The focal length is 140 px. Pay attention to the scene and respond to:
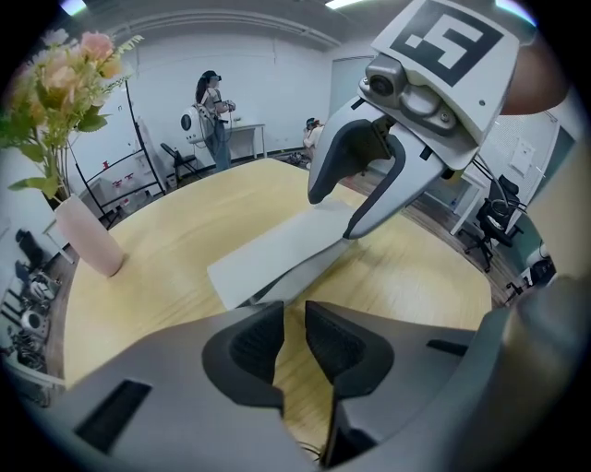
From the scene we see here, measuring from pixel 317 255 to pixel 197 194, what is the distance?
0.28 metres

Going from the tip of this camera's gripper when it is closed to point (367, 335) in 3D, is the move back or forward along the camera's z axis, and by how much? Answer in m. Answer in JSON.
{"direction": "back", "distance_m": 0.055}

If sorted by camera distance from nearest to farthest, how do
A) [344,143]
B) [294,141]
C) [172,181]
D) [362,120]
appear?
[362,120] → [344,143] → [172,181] → [294,141]

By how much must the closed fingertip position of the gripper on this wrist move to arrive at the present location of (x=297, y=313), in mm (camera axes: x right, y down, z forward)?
(-4, 18, 3)

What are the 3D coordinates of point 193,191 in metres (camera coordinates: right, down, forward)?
(-0.228, -0.097, 0.273)

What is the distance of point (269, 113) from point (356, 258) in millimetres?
3365

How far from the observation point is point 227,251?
16.3 cm

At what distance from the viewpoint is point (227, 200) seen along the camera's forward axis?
0.24 meters

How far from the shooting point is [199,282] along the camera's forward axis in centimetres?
13.2

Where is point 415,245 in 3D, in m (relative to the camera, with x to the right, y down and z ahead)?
(0.176, 0.018, 0.166)

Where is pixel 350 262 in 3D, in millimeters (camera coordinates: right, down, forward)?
(64, 33, 150)

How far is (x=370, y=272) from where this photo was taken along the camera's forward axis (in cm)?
14.0

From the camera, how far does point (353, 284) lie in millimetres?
132

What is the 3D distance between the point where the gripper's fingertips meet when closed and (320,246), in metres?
0.05

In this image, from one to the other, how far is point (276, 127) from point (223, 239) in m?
3.37

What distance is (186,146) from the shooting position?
1908mm

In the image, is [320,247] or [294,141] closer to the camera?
[320,247]

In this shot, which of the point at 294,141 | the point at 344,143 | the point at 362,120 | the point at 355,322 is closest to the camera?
the point at 355,322

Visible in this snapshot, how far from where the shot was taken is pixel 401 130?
0.234 ft

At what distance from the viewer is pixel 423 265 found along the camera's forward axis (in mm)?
143

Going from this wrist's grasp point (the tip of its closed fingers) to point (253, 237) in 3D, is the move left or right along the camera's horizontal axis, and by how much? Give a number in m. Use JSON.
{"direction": "left", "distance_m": 0.060}

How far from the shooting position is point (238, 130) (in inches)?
78.50

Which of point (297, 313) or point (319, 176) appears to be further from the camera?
point (319, 176)

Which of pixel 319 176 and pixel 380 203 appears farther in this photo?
pixel 319 176

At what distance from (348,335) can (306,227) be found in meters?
0.10

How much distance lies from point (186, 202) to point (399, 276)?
0.37 metres

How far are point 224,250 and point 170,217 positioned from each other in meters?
0.16
